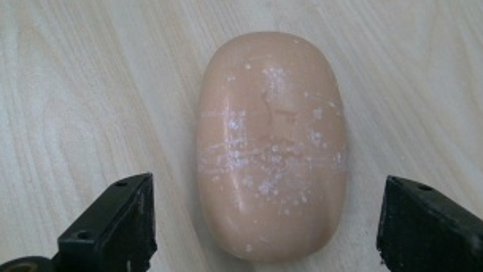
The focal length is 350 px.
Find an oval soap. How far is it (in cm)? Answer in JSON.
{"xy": [270, 142], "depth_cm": 12.6}
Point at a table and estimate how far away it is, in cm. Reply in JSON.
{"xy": [16, 75], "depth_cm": 15.2}
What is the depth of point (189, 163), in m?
0.151
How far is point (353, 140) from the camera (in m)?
0.157
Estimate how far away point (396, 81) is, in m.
0.162
